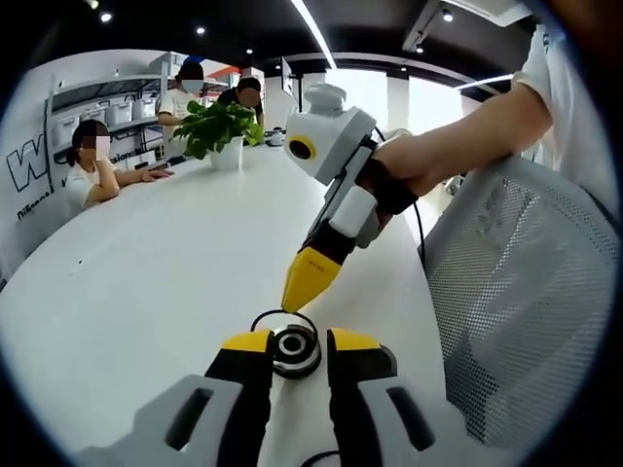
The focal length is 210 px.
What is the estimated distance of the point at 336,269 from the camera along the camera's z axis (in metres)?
0.134

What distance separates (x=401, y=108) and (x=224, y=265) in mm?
5989

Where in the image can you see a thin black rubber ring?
(281, 314)

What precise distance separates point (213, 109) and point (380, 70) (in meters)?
5.692

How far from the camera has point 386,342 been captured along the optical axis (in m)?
0.152

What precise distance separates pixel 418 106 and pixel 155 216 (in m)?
6.087

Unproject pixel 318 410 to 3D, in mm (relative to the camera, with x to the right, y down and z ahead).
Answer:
(8, 120, 105)

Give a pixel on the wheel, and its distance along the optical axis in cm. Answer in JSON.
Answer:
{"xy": [295, 350], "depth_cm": 13.3}

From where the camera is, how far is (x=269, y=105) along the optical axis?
4751 millimetres

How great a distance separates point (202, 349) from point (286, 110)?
5.795m

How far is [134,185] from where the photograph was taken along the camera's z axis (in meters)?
0.720

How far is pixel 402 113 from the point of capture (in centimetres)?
438.8

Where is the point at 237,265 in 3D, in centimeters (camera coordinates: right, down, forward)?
(-8.8, 3.5, 24.5)

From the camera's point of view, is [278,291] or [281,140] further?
[281,140]

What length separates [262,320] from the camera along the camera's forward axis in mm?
176

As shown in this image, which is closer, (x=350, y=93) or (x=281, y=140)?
(x=281, y=140)

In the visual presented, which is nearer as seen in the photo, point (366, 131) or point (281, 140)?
point (366, 131)

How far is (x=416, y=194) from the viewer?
0.182 m

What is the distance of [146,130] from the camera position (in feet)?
6.048

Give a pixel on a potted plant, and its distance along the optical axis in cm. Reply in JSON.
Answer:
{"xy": [219, 125], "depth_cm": 62.0}
